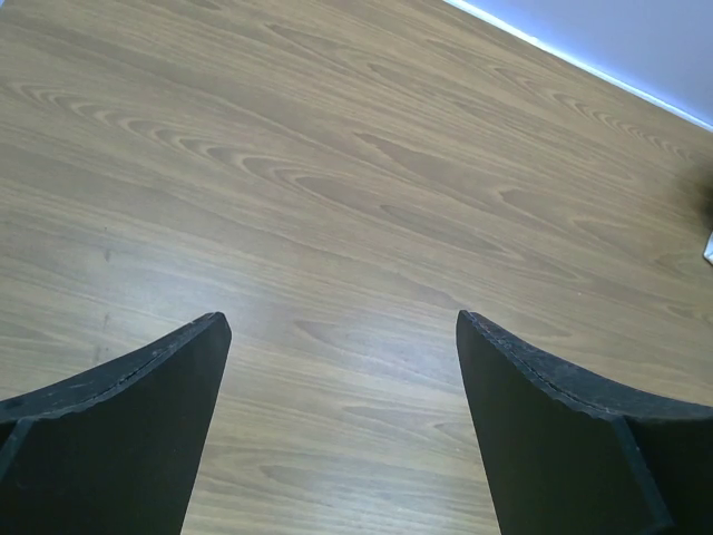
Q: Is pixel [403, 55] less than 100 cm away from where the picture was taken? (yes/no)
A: Yes
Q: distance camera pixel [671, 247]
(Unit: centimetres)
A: 58.8 cm from the camera.
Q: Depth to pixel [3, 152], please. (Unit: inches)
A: It's roughly 15.2 in from the lens.
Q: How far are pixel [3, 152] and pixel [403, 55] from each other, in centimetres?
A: Roughly 42.9 cm.
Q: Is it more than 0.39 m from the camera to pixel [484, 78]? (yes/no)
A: Yes
